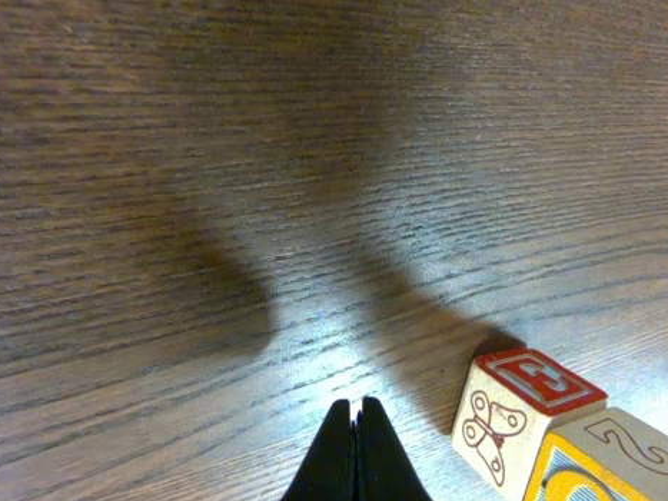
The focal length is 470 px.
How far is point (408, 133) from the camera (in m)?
0.103
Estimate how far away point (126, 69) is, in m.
0.073
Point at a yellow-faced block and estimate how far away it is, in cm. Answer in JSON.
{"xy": [614, 470], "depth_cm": 10.7}
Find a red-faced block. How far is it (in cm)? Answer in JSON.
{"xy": [525, 395], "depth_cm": 13.0}
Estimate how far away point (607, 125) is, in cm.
13.8
